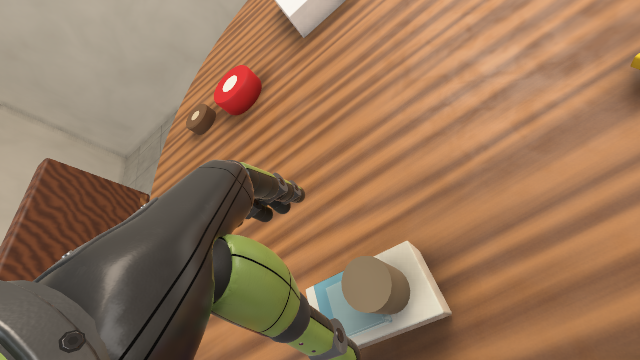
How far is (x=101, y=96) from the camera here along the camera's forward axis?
2.592 meters

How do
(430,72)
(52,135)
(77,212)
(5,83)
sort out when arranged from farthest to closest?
(52,135)
(5,83)
(77,212)
(430,72)

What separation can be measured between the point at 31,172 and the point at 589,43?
3.357 metres

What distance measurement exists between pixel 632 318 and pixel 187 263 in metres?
0.318

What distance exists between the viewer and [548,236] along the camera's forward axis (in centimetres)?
25.1

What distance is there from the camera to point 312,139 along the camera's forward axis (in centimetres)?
47.6

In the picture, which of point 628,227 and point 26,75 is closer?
point 628,227

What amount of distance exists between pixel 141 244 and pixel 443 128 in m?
0.361

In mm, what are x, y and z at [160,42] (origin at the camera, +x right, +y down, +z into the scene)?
(-1463, -1261, 2440)

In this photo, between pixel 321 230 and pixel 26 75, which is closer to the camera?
pixel 321 230

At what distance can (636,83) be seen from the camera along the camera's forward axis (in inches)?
10.38

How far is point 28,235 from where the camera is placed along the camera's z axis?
0.597 m

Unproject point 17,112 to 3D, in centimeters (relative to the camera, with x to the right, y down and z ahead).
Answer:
(-277.9, -62.0, 244.4)

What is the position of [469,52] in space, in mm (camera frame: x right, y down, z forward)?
(213, -182, 379)

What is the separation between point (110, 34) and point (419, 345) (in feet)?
10.174

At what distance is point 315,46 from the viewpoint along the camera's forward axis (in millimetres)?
596

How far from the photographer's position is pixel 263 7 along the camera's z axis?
2.783ft

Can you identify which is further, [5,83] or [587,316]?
[5,83]

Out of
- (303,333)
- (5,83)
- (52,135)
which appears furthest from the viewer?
(52,135)

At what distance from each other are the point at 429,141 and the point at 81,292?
0.364 meters

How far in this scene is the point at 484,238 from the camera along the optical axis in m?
0.277

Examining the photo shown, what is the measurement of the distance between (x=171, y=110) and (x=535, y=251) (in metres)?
3.346

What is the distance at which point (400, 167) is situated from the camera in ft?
1.187
